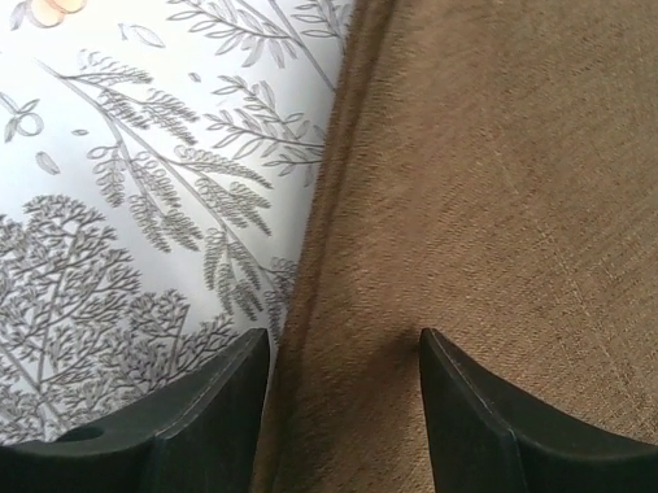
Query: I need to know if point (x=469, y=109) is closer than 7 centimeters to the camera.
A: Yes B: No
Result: B
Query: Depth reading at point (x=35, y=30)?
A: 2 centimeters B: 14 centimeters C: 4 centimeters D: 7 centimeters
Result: B
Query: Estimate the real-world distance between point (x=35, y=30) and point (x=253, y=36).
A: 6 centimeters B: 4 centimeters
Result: A
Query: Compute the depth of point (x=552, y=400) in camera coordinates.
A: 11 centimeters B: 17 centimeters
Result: B
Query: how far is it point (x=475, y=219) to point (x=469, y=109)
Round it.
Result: 3 centimeters
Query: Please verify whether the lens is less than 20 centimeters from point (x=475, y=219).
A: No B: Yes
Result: B
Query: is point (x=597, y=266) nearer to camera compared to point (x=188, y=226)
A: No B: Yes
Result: A
